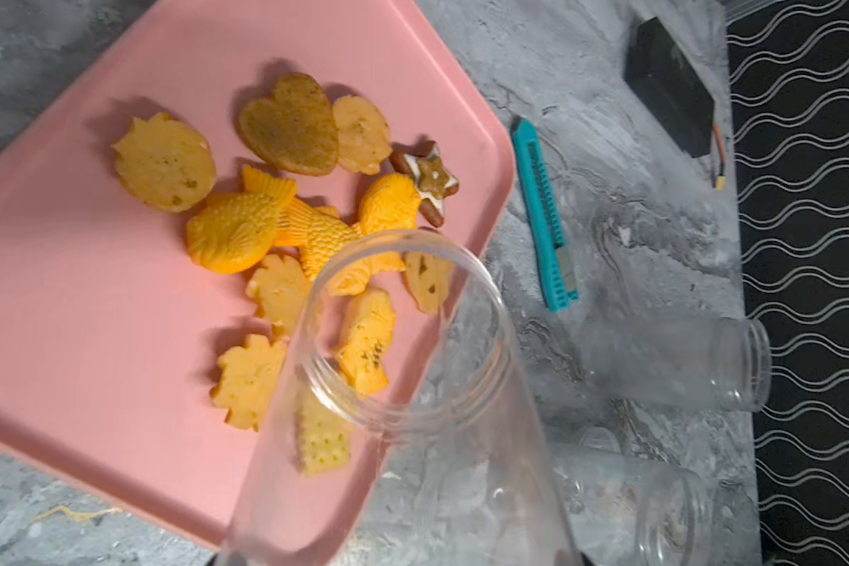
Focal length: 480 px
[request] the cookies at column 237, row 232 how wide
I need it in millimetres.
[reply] 35 millimetres
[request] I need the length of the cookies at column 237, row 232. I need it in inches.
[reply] 2.3 inches
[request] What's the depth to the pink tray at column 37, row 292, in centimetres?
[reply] 19.5 centimetres
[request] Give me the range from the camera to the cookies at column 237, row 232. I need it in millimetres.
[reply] 225 millimetres
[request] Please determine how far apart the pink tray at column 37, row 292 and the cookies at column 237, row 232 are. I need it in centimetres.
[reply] 8.2 centimetres
